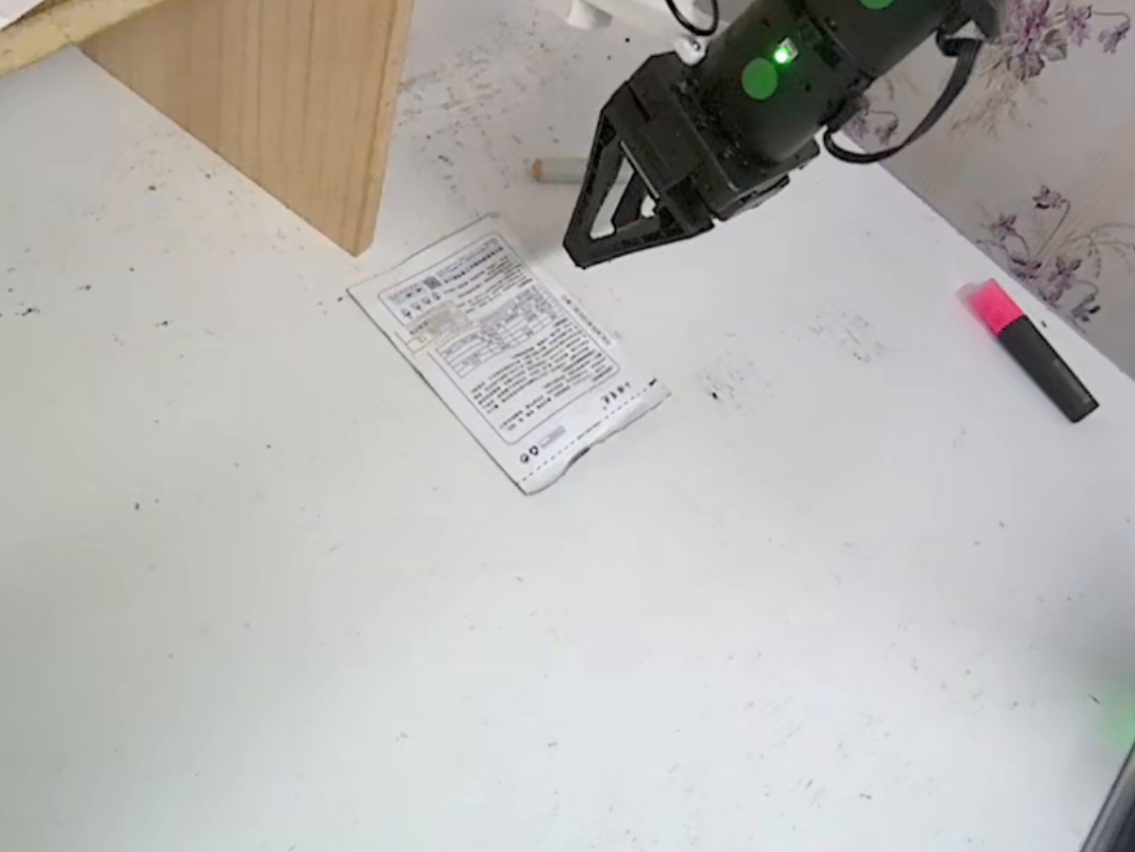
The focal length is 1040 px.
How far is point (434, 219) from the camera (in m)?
0.601
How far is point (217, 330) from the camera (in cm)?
51.1
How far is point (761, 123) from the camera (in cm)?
42.7
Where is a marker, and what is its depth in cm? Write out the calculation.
Location: (994, 305)
Opposite edges: (977, 288), (1087, 414)
Apparent size = sqrt((1087 - 977)^2 + (414 - 288)^2) = 167 px
Actual size ≈ 10.5 cm
Depth = focal length * actual size / apparent size = 1040 * 10.5 / 167 = 65.4 cm
